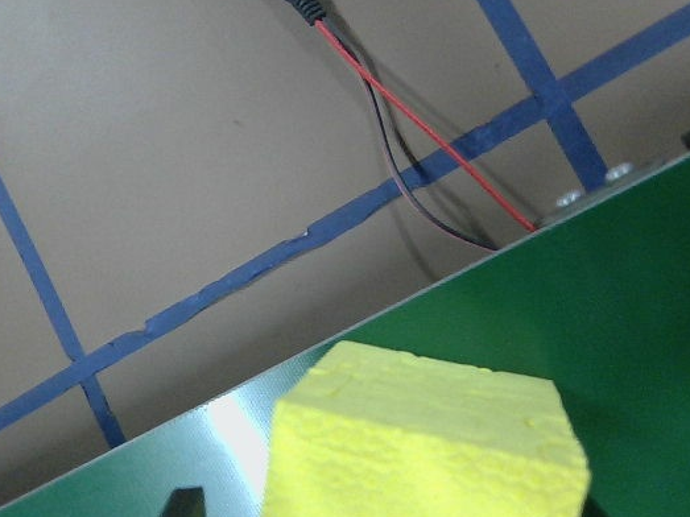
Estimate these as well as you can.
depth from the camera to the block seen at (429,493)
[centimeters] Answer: 12.6 cm
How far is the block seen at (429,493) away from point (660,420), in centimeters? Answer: 7.4 cm
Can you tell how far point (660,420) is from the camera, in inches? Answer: 6.3 in
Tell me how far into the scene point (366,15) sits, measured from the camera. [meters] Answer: 0.246 m
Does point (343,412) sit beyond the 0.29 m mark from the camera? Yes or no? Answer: No
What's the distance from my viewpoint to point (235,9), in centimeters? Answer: 26.0 cm
